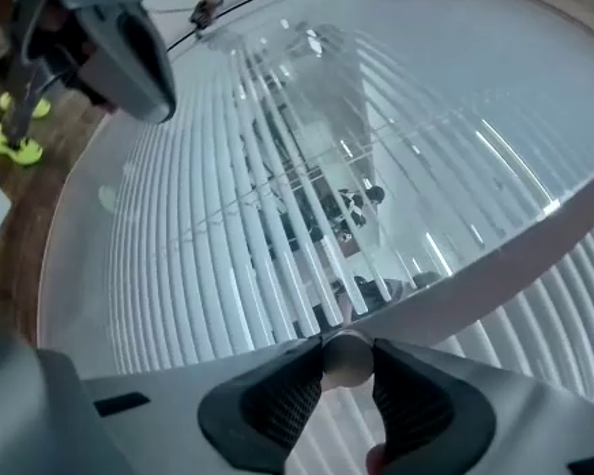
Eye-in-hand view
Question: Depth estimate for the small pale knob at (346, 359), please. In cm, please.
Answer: Approx. 10.4 cm.

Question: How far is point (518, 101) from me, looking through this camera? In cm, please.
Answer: Approx. 12.2 cm.

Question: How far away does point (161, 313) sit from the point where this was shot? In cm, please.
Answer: Approx. 20.0 cm.

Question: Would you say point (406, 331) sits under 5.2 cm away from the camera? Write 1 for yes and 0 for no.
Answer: 0

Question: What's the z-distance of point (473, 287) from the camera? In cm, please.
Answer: Approx. 9.9 cm.

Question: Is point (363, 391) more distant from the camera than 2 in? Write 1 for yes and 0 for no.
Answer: 1

